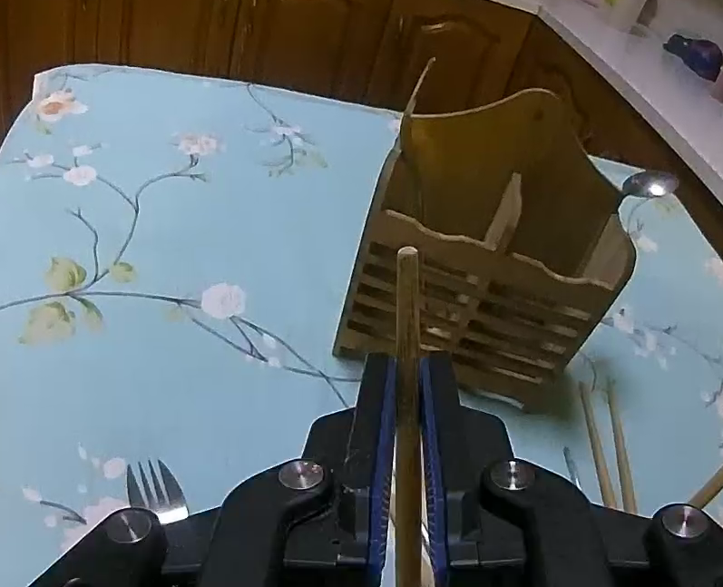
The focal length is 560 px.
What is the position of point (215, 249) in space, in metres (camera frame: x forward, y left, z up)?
(0.404, 0.108, 0.031)

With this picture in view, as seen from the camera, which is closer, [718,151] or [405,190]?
[405,190]

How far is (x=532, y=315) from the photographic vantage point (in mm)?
311

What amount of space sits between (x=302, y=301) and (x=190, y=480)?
15.5 centimetres

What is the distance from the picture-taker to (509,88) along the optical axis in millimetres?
1349

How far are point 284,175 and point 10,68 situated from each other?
3.968 feet

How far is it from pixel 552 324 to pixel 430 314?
72 mm

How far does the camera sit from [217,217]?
430 millimetres

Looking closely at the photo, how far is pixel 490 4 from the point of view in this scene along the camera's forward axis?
120.7cm

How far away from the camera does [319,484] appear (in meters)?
0.077

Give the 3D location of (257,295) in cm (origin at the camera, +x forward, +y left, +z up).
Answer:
(38.3, 7.2, -0.2)

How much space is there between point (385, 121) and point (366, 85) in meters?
0.807

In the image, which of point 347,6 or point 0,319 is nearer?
point 0,319

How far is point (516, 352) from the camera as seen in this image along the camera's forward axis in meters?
0.334

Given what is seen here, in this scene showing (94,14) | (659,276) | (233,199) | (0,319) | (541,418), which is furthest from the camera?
(94,14)

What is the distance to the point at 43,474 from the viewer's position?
9.86 inches

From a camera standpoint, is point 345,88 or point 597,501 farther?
point 345,88

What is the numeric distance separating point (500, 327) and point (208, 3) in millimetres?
1166

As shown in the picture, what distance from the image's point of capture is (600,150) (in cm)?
96.2

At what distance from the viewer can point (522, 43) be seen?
4.199 ft

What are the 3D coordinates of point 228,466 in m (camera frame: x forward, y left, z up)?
(0.288, 0.072, -0.094)

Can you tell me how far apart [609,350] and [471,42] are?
1.088 m

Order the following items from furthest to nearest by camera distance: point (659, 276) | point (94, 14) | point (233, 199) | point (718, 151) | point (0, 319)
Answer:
point (94, 14) > point (718, 151) > point (659, 276) > point (233, 199) > point (0, 319)
